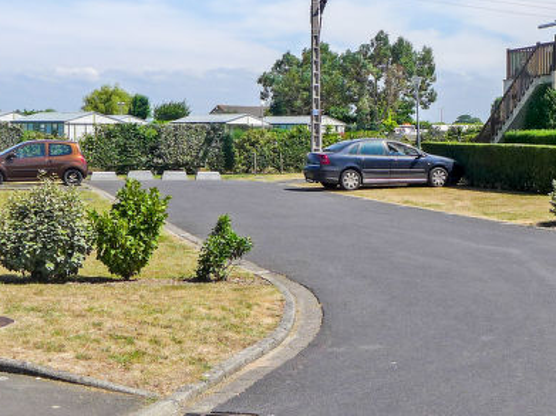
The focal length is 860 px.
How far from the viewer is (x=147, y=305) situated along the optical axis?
9.07 m

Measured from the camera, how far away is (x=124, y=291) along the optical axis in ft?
32.4

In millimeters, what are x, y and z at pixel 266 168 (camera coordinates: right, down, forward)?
(-505, -1808, 38952)

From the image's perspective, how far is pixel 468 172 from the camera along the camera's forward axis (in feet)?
89.1

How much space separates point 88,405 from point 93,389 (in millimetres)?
366

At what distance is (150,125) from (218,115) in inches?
1238

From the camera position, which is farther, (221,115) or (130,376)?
(221,115)

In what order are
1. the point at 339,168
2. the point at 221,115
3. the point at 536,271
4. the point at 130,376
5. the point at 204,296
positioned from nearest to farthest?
the point at 130,376, the point at 204,296, the point at 536,271, the point at 339,168, the point at 221,115

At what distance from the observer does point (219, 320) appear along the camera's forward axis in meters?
8.51

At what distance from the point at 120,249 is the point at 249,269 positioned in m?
2.07

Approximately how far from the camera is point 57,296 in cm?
953

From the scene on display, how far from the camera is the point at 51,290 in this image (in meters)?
9.89

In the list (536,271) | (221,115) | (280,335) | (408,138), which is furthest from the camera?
(221,115)

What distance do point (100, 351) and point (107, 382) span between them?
85 centimetres

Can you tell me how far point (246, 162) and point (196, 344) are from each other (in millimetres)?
31477

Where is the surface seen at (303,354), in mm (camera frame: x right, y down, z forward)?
(224, 1254, 7527)

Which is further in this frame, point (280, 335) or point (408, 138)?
point (408, 138)

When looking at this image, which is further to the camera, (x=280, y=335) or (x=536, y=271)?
(x=536, y=271)

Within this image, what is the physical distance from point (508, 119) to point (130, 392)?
26.9m

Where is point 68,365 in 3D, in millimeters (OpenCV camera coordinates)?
(-1592, 1198, 6785)

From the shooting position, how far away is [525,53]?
3195 centimetres

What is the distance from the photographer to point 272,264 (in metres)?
12.3

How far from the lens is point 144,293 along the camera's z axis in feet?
32.2
